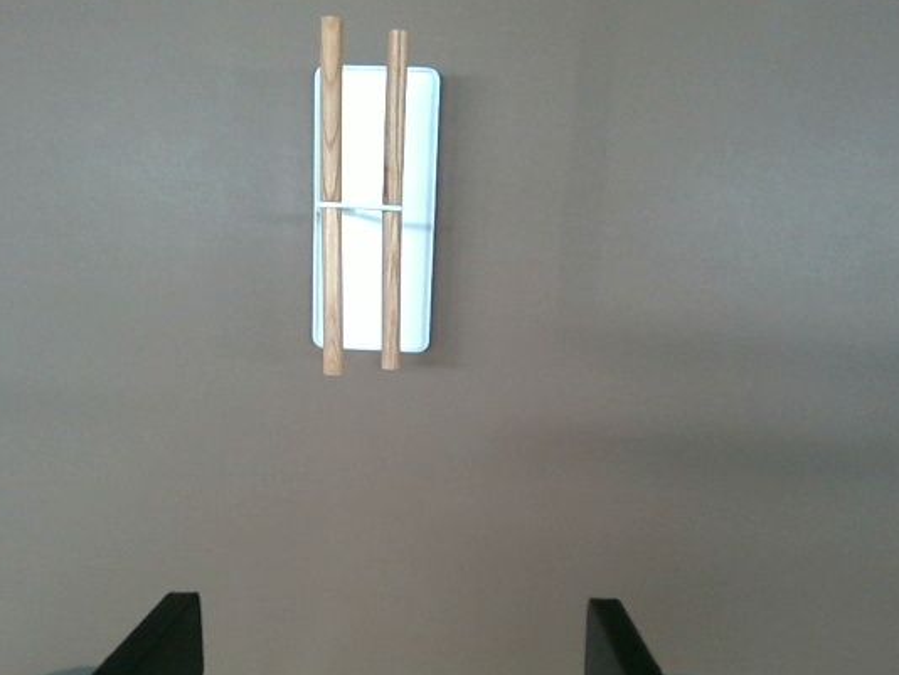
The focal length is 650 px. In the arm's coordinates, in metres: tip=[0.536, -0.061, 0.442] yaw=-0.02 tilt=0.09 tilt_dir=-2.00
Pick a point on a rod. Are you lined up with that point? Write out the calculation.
Rod: pixel (399, 37)
Where the gripper would land: (442, 374)
Offset right in the image ≈ -0.022 m
Offset up in the image ≈ 0.254 m
Image right, in the arm's axes = (cos(yaw), sin(yaw)) = (cos(-0.02), sin(-0.02)) = (1.000, -0.020)
Image up, in the arm's axes = (-sin(yaw), cos(yaw)) = (0.020, 1.000)
Move = offset right · image right + offset up · image up = -0.022 · (1.000, -0.020) + 0.254 · (0.020, 1.000) = (-0.017, 0.254) m
Target = tip + move = (0.536, -0.061) + (-0.017, 0.254) = (0.519, 0.193) m
Length of the move = √((-0.017)² + 0.254²) = 0.255 m
Lined up (within 0.02 m)? 0.255 ≥ 0.02, so no
